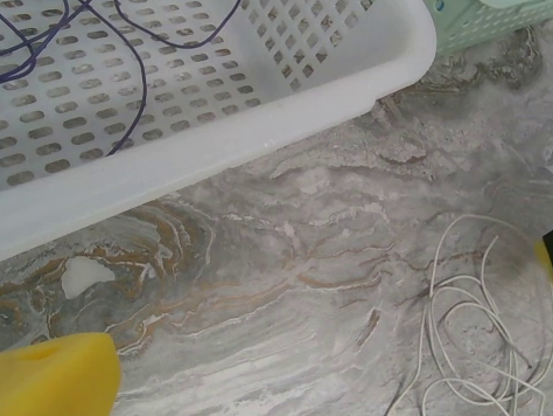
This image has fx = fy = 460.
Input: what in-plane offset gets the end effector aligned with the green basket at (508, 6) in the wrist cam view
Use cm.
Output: 10.7 cm right and 5.0 cm up
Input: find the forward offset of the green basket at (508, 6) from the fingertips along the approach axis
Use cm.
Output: 25.4 cm
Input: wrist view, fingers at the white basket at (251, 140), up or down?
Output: Up
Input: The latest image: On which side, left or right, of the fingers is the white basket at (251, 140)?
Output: Left
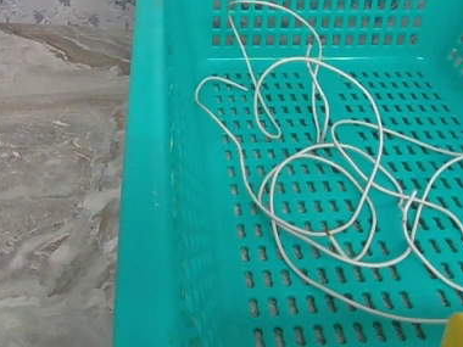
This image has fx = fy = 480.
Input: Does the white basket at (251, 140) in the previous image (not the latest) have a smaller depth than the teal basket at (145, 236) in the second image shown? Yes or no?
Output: No
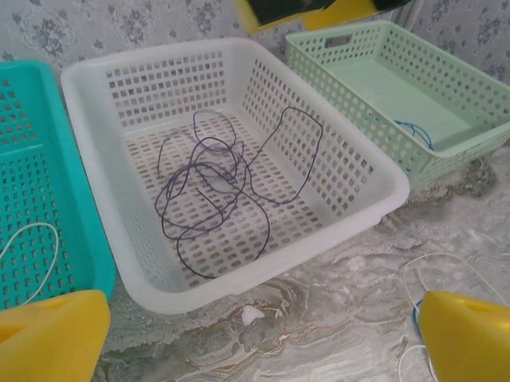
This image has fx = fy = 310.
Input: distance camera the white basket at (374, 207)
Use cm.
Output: 27.0 cm
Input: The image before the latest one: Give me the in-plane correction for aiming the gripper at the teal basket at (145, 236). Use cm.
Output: 1.4 cm left and 0.2 cm up
